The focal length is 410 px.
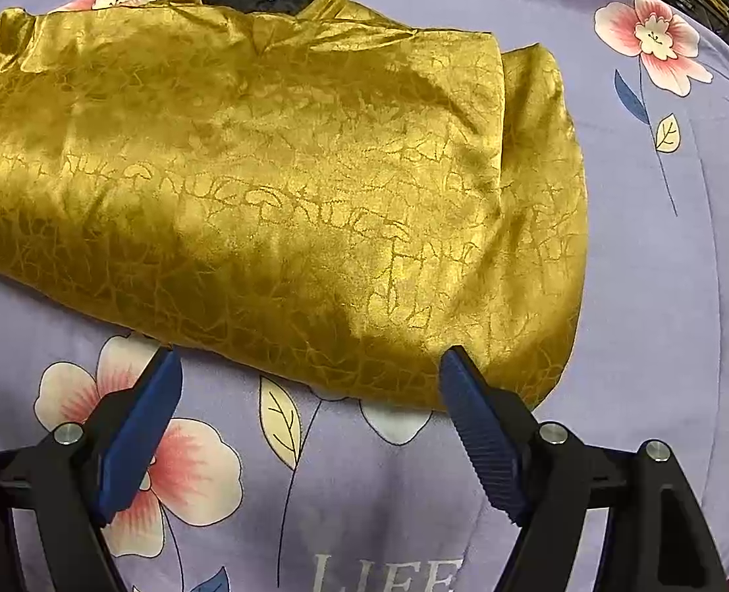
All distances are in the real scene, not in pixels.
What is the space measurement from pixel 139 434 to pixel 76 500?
0.029 m

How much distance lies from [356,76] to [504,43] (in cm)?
19.8

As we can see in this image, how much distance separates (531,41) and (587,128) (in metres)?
0.103

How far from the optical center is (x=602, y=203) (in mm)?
293

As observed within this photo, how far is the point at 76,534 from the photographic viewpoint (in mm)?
48

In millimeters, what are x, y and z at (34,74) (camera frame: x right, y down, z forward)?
(-237, -156, 188)

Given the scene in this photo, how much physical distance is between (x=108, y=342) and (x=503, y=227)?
0.904ft

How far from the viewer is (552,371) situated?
23.0 cm

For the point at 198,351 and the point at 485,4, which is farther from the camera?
the point at 485,4

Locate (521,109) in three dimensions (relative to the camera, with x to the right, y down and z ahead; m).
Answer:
(0.112, -0.123, 0.243)

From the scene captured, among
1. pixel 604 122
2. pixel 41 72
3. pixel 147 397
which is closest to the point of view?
pixel 147 397

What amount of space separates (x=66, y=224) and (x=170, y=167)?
0.067 meters

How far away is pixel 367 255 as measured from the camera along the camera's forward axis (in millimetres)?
195

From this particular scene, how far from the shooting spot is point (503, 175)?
0.778ft

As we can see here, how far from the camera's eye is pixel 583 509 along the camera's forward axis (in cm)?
6.2

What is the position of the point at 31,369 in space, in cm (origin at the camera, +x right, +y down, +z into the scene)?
(-25.0, 6.7, 23.1)

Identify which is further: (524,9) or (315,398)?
(524,9)

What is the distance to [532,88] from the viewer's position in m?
0.244

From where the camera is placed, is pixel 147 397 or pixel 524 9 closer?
pixel 147 397

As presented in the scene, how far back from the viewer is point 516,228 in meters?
0.229

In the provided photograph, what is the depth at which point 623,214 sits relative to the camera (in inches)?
11.55

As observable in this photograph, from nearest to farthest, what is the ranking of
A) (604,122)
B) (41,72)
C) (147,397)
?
(147,397) < (41,72) < (604,122)

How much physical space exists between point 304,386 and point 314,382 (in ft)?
0.130
